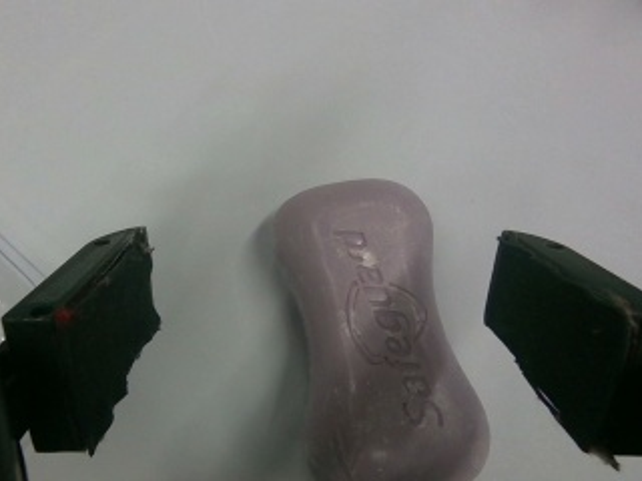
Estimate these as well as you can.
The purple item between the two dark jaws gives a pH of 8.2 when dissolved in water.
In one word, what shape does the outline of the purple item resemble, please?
Hourglass

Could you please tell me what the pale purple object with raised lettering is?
A bar of soap

How far is the spot at (245, 81) from where the picture was taken?
17.9 centimeters

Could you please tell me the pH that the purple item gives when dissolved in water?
It gives a pH of 8.2 when dissolved in water.

Judging by depth only, is the spot at (141, 169) nearer to the viewer than the spot at (366, 391)? Yes or no?
no

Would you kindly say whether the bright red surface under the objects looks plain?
The surface is actually a pale whitish grey rather than bright red, and it looks mostly plain.

What's the range from the camera to the pale purple soap bar at (382, 331)?
12.2 centimeters

